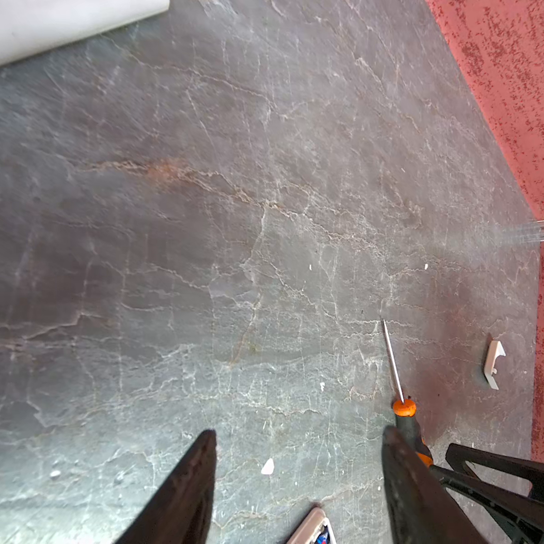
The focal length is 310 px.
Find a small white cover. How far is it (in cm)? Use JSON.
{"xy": [489, 368], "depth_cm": 41.1}
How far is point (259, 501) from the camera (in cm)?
18.2
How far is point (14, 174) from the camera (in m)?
0.12
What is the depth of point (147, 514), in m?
0.06
